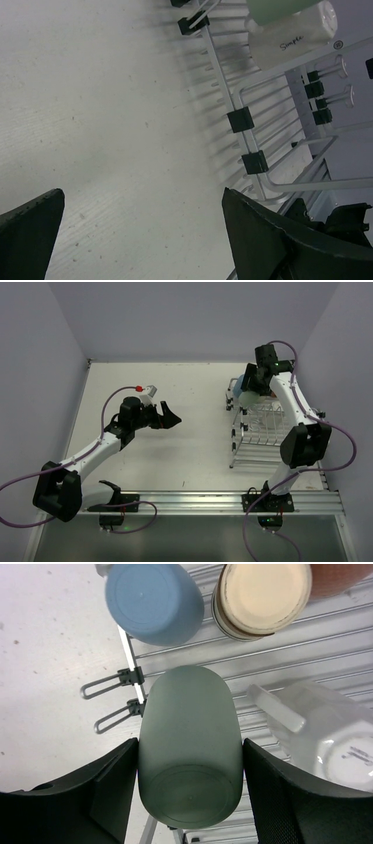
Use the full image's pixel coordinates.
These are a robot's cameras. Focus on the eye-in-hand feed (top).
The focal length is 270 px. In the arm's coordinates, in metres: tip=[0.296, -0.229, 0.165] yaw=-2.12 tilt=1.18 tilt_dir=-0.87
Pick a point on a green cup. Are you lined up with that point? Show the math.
Green cup: at (280, 5)
Going straight down, the gripper lands at: (48, 215)
Offset right in the picture ≈ 0.201 m
Offset up in the picture ≈ 0.248 m
Picture right, in the arm's axes = (cos(yaw), sin(yaw)) = (cos(-2.12), sin(-2.12)) = (-0.522, -0.853)
Picture up, in the arm's axes = (-sin(yaw), cos(yaw)) = (0.853, -0.522)
Move = offset right * picture right + offset up * picture up = 0.201 * (-0.522, -0.853) + 0.248 * (0.853, -0.522) = (0.107, -0.301) m
New position = tip + move = (0.296, -0.229) + (0.107, -0.301) = (0.403, -0.530) m
Distance to move = sqrt(0.107^2 + (-0.301)^2) = 0.319 m
Lined up (within 0.02 m)? 0.319 >= 0.02, so no
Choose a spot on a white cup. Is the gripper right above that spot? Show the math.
White cup: at (294, 36)
Going straight down, the gripper lands at: (48, 215)
Offset right in the picture ≈ 0.300 m
Offset up in the picture ≈ 0.272 m
Picture right, in the arm's axes = (cos(yaw), sin(yaw)) = (cos(-2.12), sin(-2.12)) = (-0.522, -0.853)
Picture up, in the arm's axes = (-sin(yaw), cos(yaw)) = (0.853, -0.522)
Move = offset right * picture right + offset up * picture up = 0.300 * (-0.522, -0.853) + 0.272 * (0.853, -0.522) = (0.075, -0.398) m
New position = tip + move = (0.296, -0.229) + (0.075, -0.398) = (0.371, -0.627) m
Distance to move = sqrt(0.075^2 + (-0.398)^2) = 0.405 m
Lined up (within 0.02 m)? 0.405 >= 0.02, so no
